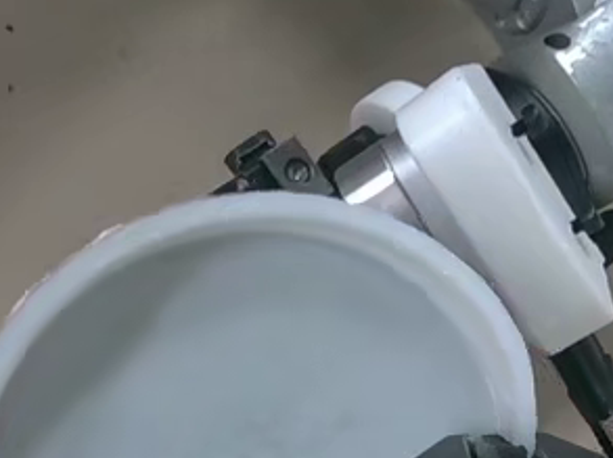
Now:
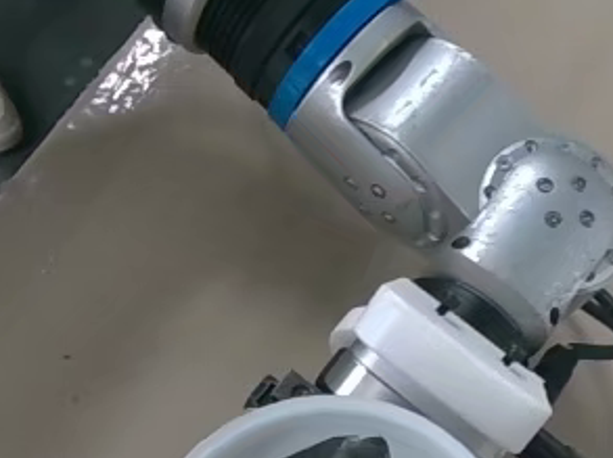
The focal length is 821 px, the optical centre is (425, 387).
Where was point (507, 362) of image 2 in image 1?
[576, 229]
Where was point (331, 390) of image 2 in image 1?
[341, 186]
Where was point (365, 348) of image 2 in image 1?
[402, 147]
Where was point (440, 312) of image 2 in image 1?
[514, 132]
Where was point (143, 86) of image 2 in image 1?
out of view
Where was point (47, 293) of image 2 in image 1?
out of view
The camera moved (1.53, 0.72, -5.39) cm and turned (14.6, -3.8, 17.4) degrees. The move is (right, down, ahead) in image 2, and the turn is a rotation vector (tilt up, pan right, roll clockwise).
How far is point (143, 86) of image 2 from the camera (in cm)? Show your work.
In image 1: out of view, so can't triangulate
Depth ≈ 30.8 cm
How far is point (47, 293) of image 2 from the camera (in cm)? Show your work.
In image 1: out of view, so can't triangulate
Depth ≈ 27.3 cm
